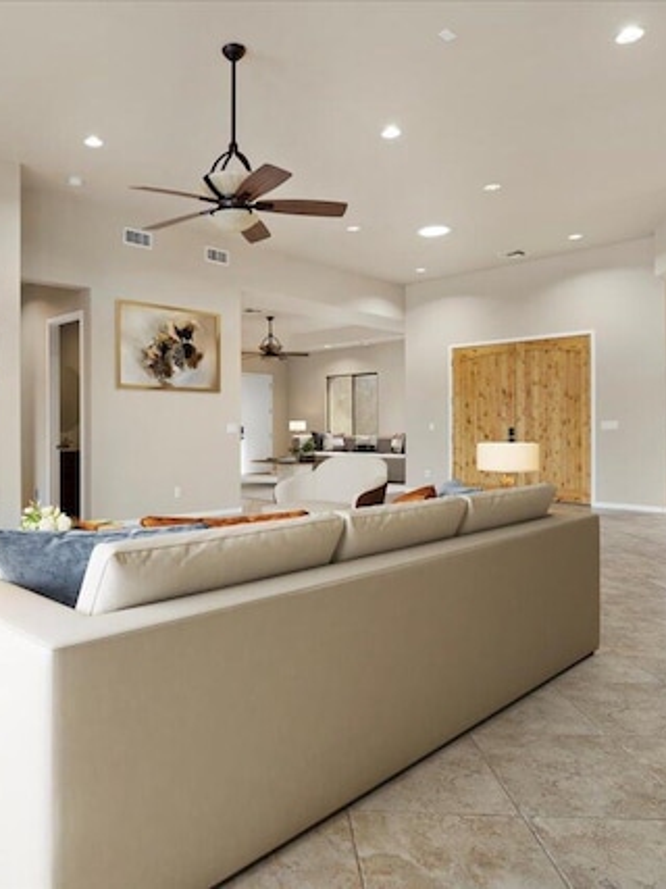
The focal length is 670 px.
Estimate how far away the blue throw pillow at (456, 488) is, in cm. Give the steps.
Edge pixels: (437, 490), (479, 488)
Actual size: about 21.2 cm
Size in the image = sqrt((479 - 437)^2 + (490 - 488)^2) = 42 px
Distance from the camera = focal length * actual size / size in the image = 670 * 21.2 / 42 = 338.2 cm
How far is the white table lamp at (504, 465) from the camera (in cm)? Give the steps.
Edge pixels: (475, 462), (540, 462)
Actual size: about 36.6 cm
Size in the image = 540 - 475 = 65 px
Distance from the camera = focal length * actual size / size in the image = 670 * 36.6 / 65 = 377.3 cm
